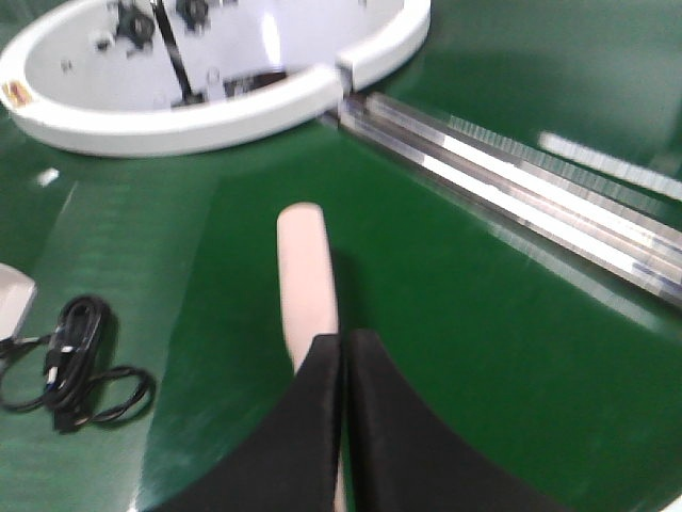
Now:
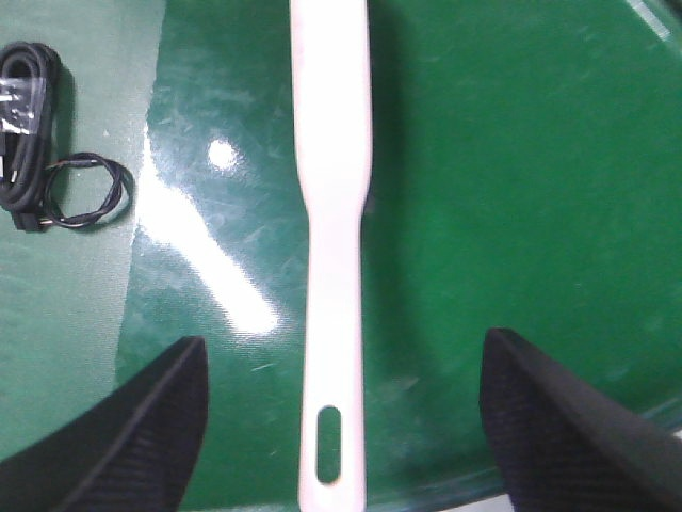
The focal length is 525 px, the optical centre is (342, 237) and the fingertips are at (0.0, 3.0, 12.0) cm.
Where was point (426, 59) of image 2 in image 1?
[376, 280]
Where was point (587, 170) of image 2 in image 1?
[507, 335]
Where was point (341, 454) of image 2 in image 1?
out of view
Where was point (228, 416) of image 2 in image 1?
out of view
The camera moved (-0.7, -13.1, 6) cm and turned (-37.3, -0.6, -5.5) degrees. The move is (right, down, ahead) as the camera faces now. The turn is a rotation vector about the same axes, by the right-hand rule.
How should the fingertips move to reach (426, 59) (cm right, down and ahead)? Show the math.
Match in image 1: (376, 280)
Lens distortion: small
With the camera's turn undone = (376, 280) rotated by (37.3, 0.6, 5.5) degrees = (402, -94)
Disparity in y = -94 − 59 = -153 px
Pixels from centre = -94 − 237 = -331 px
Depth = (focal length × move down − pixels from centre × move ahead) ÷ disparity = (525 × (-13.1) − (-331) × 6) ÷ (-153) = (-6877.5 − (-1986)) ÷ (-153) = -4891.5 ÷ (-153) = 32.0 cm
Right of the camera = (x − centre x) × depth ÷ focal length = (426 − 342) × 32.0 ÷ 525 = 5.1 cm
Down from the camera = (y − centre y) × depth ÷ focal length = (59 − 237) × 32.0 ÷ 525 = -10.8 cm
Offset = (right, down, depth) − fingertips = (5.1, -10.8, 32.0) − (0.0, 3.0, 12.0) = (5.1, -13.8, 20.0) cm
Would the fingertips close on that exact spot? no
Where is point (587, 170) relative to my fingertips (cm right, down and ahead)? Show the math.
Match in image 1: (507, 335)
Lens distortion: small
With the camera's turn undone = (507, 335) rotated by (37.3, 0.6, 5.5) degrees = (535, -8)
Disparity in y = -8 − 170 = -178 px
Pixels from centre = -8 − 237 = -245 px
Depth = (focal length × move down − pixels from centre × move ahead) ÷ disparity = (525 × (-13.1) − (-245) × 6) ÷ (-178) = (-6877.5 − (-1470)) ÷ (-178) = -5407.5 ÷ (-178) = 30.4 cm
Right of the camera = (x − centre x) × depth ÷ focal length = (587 − 342) × 30.4 ÷ 525 = 14.2 cm
Down from the camera = (y − centre y) × depth ÷ focal length = (170 − 237) × 30.4 ÷ 525 = -3.9 cm
Offset = (right, down, depth) − fingertips = (14.2, -3.9, 30.4) − (0.0, 3.0, 12.0) = (14.2, -6.9, 18.4) cm
Would the fingertips close on that exact spot? no
